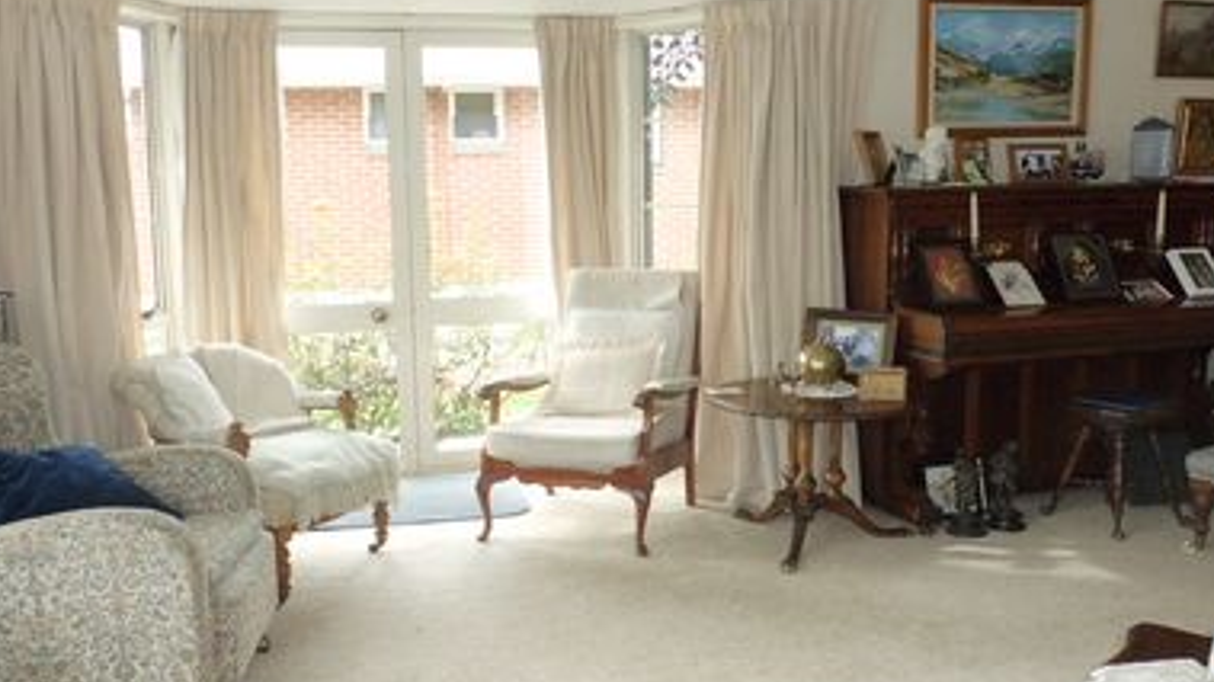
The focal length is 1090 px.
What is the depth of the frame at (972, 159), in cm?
430.6
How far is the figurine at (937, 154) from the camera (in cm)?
425.8
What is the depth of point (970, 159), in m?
4.287
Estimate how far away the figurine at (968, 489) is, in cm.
411.4
